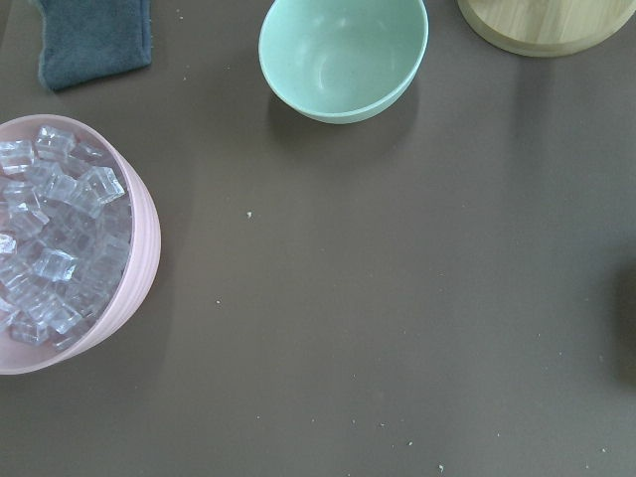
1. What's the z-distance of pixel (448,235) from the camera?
373 millimeters
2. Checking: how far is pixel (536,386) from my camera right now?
340 millimeters
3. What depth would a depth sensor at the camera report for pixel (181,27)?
466 millimeters
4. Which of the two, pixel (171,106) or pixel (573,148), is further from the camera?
pixel (171,106)
